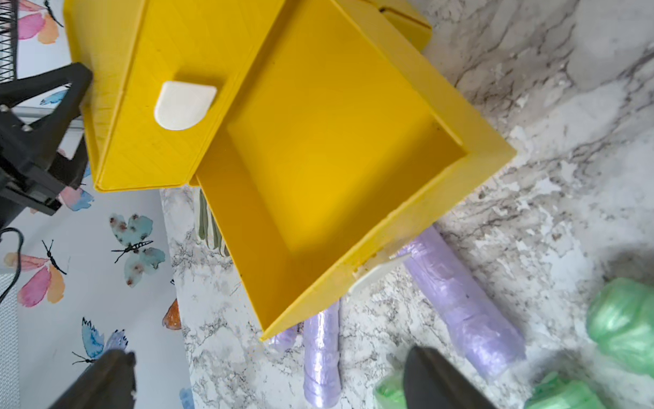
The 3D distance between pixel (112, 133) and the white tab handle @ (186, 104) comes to 0.053 m.
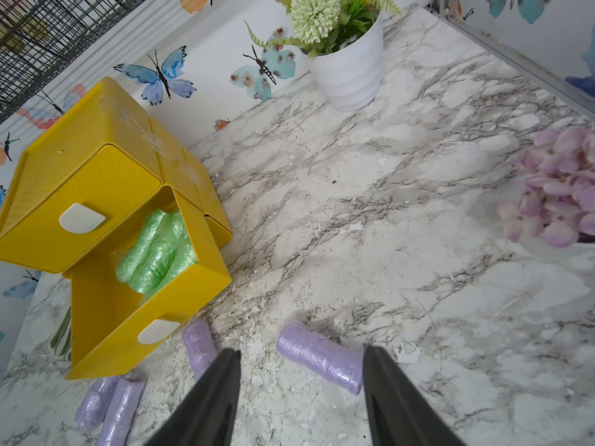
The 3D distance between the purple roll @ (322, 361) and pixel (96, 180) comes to 0.310 m.
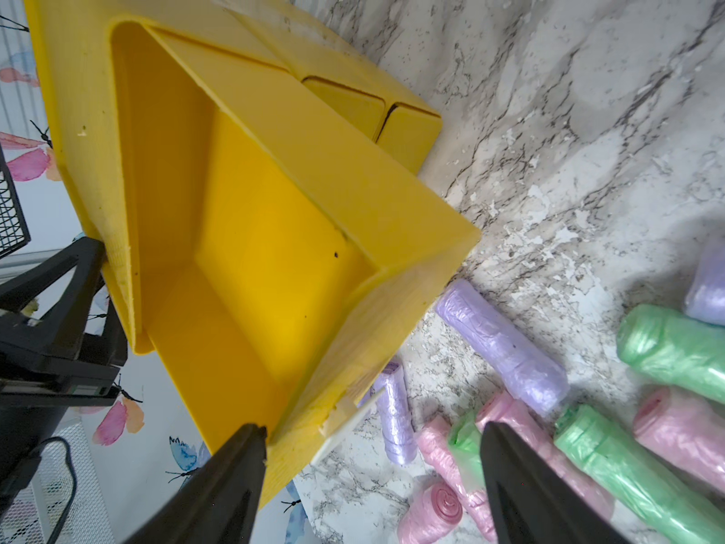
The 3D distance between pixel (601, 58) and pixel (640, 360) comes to 0.172 m.
